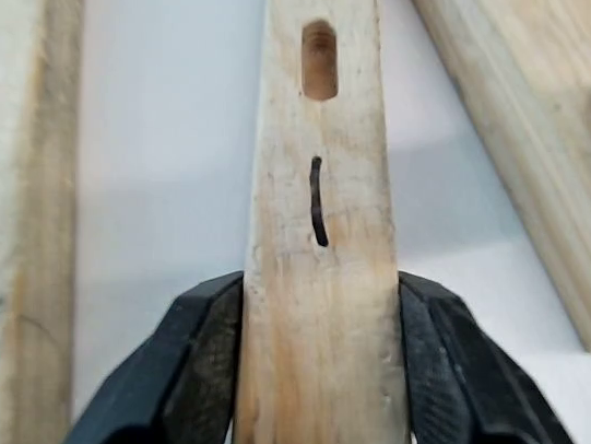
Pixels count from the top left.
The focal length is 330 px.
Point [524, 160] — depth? About 10.3 cm.
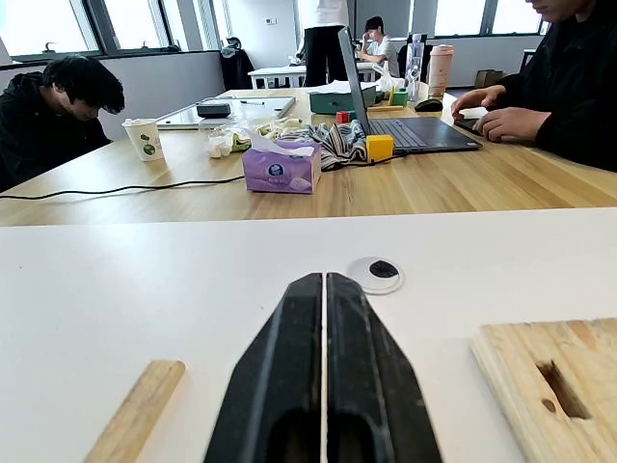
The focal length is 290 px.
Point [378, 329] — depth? About 6.8 cm.
